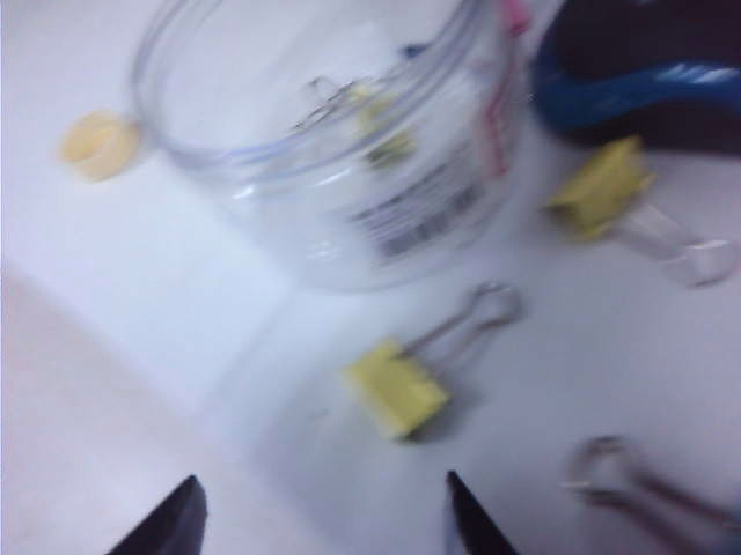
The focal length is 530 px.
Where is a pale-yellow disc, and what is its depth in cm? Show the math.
Location: (97, 146)
Endpoints: (77, 172), (125, 118)
Size in pixels = sqrt((125 - 77)^2 + (172 - 118)^2) = 72 px
True size ≈ 3.4 cm
Depth = focal length * true size / size in pixels = 530 * 3.4 / 72 = 25.0 cm
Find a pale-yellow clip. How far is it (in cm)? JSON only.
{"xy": [382, 128], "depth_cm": 12.0}
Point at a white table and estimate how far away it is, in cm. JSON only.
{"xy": [139, 300], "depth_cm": 20.5}
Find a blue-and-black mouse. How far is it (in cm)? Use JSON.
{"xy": [648, 82], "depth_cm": 13.3}
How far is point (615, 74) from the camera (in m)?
0.137
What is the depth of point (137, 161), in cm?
24.3
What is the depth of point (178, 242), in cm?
21.3
